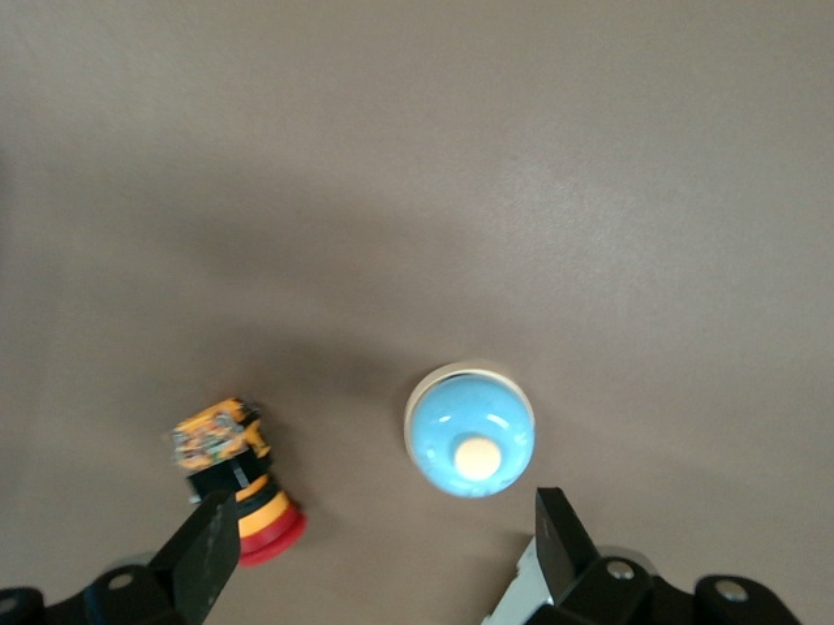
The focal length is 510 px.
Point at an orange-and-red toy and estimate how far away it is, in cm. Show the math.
Location: (222, 449)
Opposite edges: (204, 410), (276, 555)
Span in pixels = √((276 - 204)² + (555 - 410)²) = 162 px
Actual span ≈ 7.7 cm
Depth = focal length · actual span / span in pixels = 510 · 7.7 / 162 = 24.2 cm
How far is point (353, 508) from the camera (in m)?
0.270
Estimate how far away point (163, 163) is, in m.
0.239
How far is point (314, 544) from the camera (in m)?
0.274
